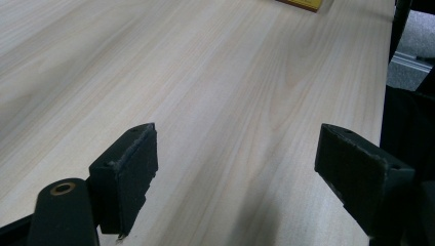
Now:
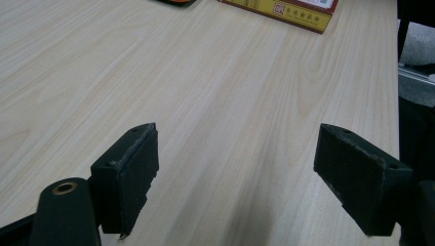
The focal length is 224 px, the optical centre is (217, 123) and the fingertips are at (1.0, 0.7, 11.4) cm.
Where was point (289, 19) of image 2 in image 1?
out of view
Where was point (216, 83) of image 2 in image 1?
[208, 56]
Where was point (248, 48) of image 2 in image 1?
[242, 25]
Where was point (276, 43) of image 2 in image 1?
[269, 20]
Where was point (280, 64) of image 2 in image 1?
[272, 39]
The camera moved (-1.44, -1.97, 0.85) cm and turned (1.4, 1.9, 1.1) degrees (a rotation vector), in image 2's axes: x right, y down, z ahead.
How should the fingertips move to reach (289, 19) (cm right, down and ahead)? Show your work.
Same point in image 1: out of view, so can't triangulate
Depth by eye ≈ 22.7 cm
Right of the camera = (x − centre x) × depth ÷ focal length = (289 − 217) × 22.7 ÷ 224 = 7.3 cm
Down from the camera = (y − centre y) × depth ÷ focal length = (19 − 123) × 22.7 ÷ 224 = -10.5 cm
Offset = (right, down, depth) − fingertips = (7.3, -10.5, 22.7) − (1.0, 0.7, 11.4) = (6.3, -11.2, 11.3) cm
Between the fingers? no
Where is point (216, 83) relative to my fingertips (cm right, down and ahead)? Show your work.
Same point in image 1: (208, 56)
Lens distortion: small
Without the rotation = (208, 56) rotated by (-1.4, -1.9, -1.1) degrees = (199, 62)
Disparity in y = 62 − 83 = -21 px
Pixels from centre = 62 − 123 = -61 px
Depth = (focal length × move down − pixels from centre × move ahead) ÷ disparity = (224 × (-1.97) − (-61) × 0.85) ÷ (-21) = (-441.28 − (-51.85)) ÷ (-21) = -389.43 ÷ (-21) = 18.5 cm
Right of the camera = (x − centre x) × depth ÷ focal length = (216 − 217) × 18.5 ÷ 224 = -0.1 cm
Down from the camera = (y − centre y) × depth ÷ focal length = (83 − 123) × 18.5 ÷ 224 = -3.3 cm
Offset = (right, down, depth) − fingertips = (-0.1, -3.3, 18.5) − (1.0, 0.7, 11.4) = (-1.1, -4.0, 7.1) cm
Between the fingers? no
